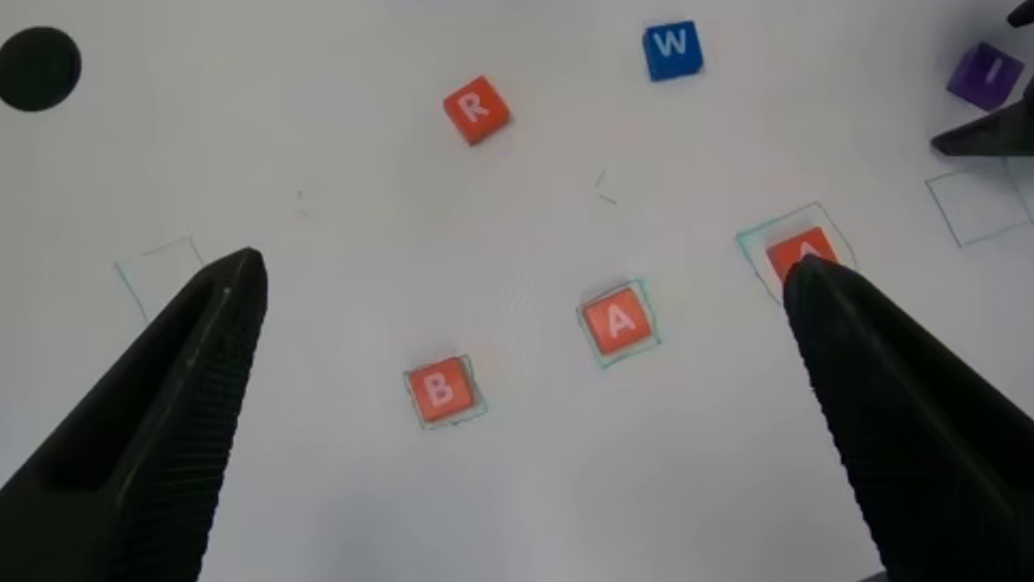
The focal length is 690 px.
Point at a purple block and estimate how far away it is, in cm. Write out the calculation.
Location: (985, 75)
Endpoints: (972, 103), (998, 49)
Apparent span = sqrt((998 - 972)^2 + (103 - 49)^2) = 60 px
Physical span: about 3.5 cm
Distance = focal length * physical span / apparent span = 690 * 3.5 / 60 = 40.2 cm
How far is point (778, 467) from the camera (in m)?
0.40
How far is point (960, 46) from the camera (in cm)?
43.4
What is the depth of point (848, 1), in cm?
44.1
